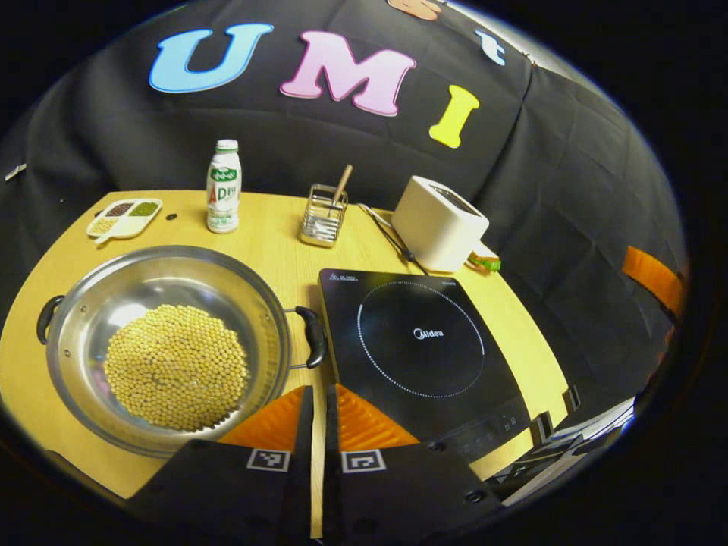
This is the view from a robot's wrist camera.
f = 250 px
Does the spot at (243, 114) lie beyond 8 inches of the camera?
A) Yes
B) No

A

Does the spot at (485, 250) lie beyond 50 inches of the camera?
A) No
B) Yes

A

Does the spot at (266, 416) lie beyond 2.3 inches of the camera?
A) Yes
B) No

A

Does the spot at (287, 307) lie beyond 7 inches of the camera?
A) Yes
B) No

A

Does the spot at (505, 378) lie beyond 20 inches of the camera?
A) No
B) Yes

A

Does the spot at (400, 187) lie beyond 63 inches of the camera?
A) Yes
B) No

B

